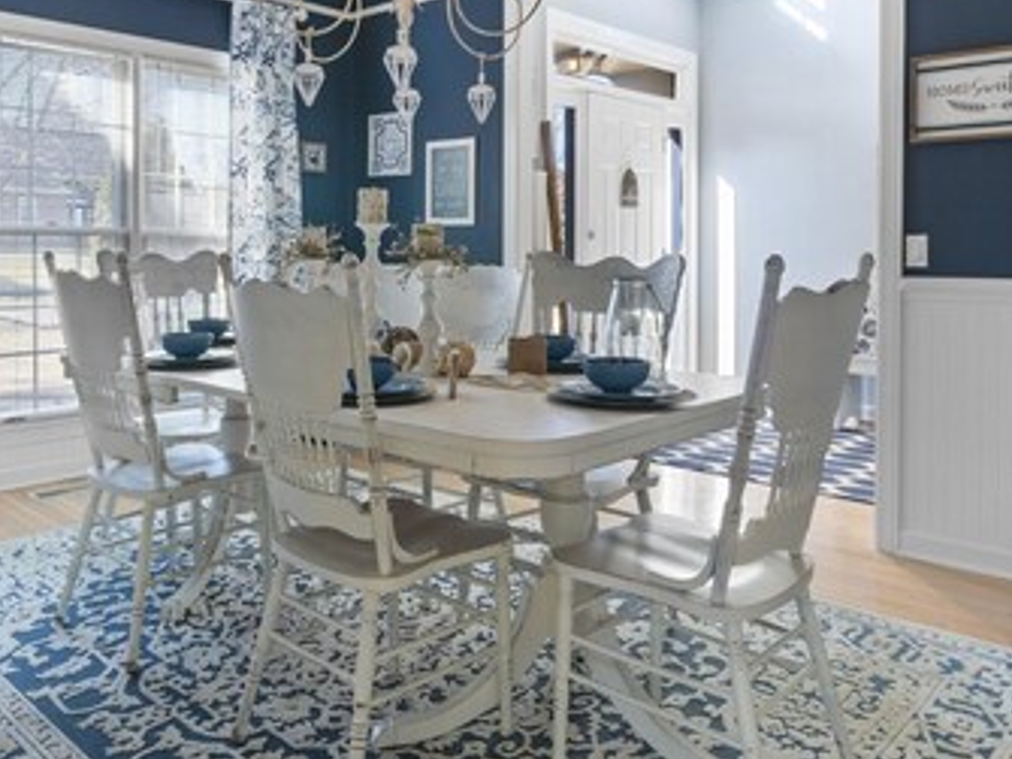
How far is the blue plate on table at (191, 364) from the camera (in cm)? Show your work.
Edge pixels: (146, 364), (236, 361)
Actual size ~ 26.7 cm
Size in the image = sqrt((236 - 146)**2 + (364 - 361)**2) = 90 px
Focal length ~ 940 px
Distance from the camera = focal length * actual size / size in the image = 940 * 26.7 / 90 = 278.9 cm
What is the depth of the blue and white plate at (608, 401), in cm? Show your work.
Edge pixels: (548, 393), (693, 397)
Actual size ~ 32.6 cm
Size in the image = sqrt((693 - 548)**2 + (397 - 393)**2) = 145 px
Distance from the camera = focal length * actual size / size in the image = 940 * 32.6 / 145 = 211.3 cm
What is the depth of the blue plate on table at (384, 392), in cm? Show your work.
Edge pixels: (343, 391), (435, 392)
Actual size ~ 21.0 cm
Size in the image = sqrt((435 - 343)**2 + (392 - 391)**2) = 92 px
Distance from the camera = focal length * actual size / size in the image = 940 * 21.0 / 92 = 214.6 cm
